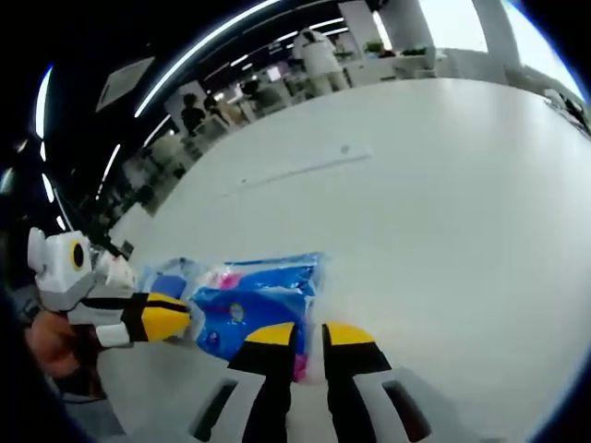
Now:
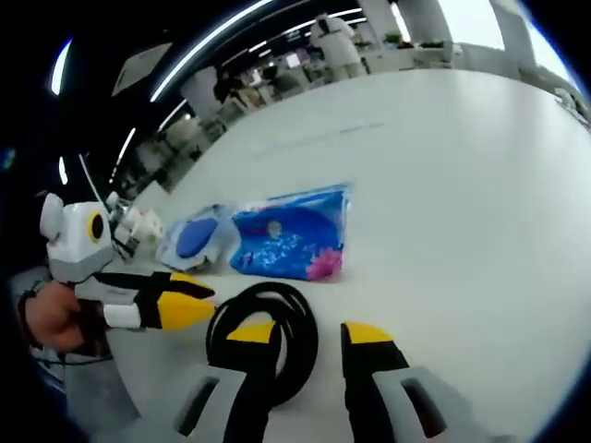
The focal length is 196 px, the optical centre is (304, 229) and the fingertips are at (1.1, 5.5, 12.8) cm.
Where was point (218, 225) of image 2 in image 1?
[185, 288]
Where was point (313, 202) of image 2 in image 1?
[274, 290]
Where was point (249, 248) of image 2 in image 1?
[214, 329]
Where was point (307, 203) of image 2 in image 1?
[267, 289]
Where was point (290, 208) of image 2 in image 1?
[251, 292]
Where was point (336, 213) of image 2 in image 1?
[298, 307]
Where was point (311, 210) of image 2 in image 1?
[272, 300]
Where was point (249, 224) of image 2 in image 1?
[211, 304]
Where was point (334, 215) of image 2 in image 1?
[296, 309]
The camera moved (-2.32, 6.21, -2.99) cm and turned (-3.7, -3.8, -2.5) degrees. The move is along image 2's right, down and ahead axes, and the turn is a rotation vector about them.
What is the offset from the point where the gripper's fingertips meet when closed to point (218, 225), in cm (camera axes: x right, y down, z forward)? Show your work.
Same point in image 1: (185, 288)
Lens distortion: too large to triangulate
Estimated depth ≈ 26.6 cm
Right of the camera ≈ -12.6 cm
Down from the camera ≈ -0.6 cm
From the fingertips = (right, down, depth) - fingertips = (-12.6, -0.6, 26.6) - (1.1, 5.5, 12.8) = (-13.7, -6.1, 13.8) cm
Between the fingers? no
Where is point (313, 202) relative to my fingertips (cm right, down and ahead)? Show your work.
Same point in image 1: (274, 290)
Lens distortion: small
Without the rotation = (274, 290) rotated by (3.7, 3.8, 2.5) degrees = (285, 275)
Parallax in y = 275 - 202 = 73 px
Pixels from centre = 275 - 229 = 46 px
Depth = (focal length · move down - pixels from centre · move ahead) / parallax = (196 · 6.21 - 46 · (-2.99)) / 73 = (1217.16 - (-137.54)) / 73 = 1354.7 / 73 = 18.6 cm
Right of the camera = (x - centre x) · depth / focal length = (313 - 304) · 18.6 / 196 = 0.9 cm
Down from the camera = (y - centre y) · depth / focal length = (202 - 229) · 18.6 / 196 = -2.6 cm
From the fingertips = (right, down, depth) - fingertips = (0.9, -2.6, 18.6) - (1.1, 5.5, 12.8) = (-0.2, -8.1, 5.8) cm
Between the fingers? no
